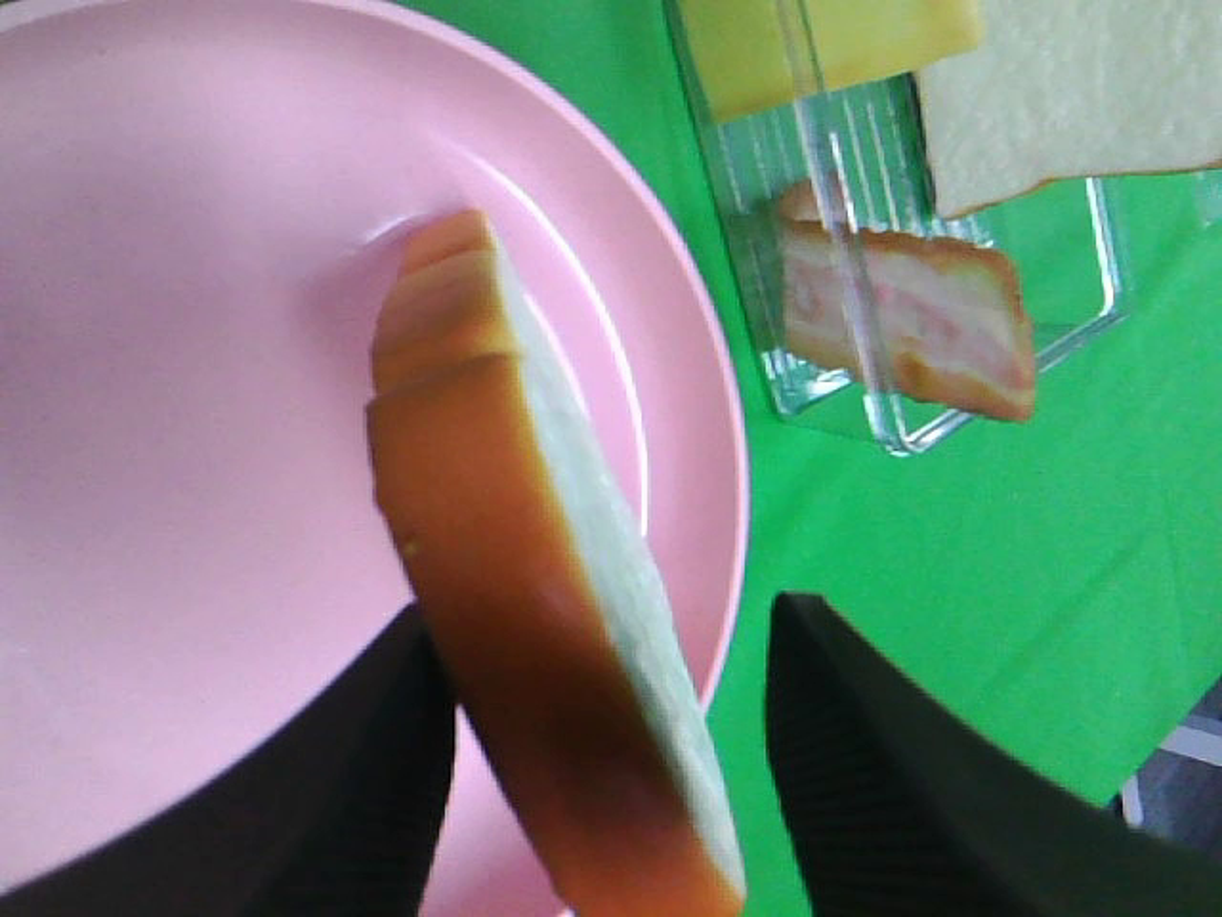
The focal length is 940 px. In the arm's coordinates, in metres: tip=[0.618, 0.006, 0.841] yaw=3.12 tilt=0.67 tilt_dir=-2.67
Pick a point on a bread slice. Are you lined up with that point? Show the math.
Bread slice: pixel (537, 583)
Where the gripper would land if it went straight down: (322, 532)
Offset right in the image ≈ -0.021 m (measured parallel to the ground, though from here the point appears right of the landing spot)
Offset up in the image ≈ 0.017 m (measured parallel to the ground, though from here the point appears below the landing spot)
Image right, in the arm's axes = (cos(yaw), sin(yaw)) = (cos(3.12), sin(3.12)) = (-1.000, 0.022)
Image up, in the arm's axes = (-sin(yaw), cos(yaw)) = (-0.022, -1.000)
Move = offset right · image right + offset up · image up = -0.021 · (-1.000, 0.022) + 0.017 · (-0.022, -1.000) = (0.021, -0.017) m
New position = tip + move = (0.618, 0.006) + (0.021, -0.017) = (0.639, -0.011) m
Length of the move = √(0.021² + (-0.017)²) = 0.027 m
Lined up (within 0.02 m)? 0.027 ≥ 0.02, so no
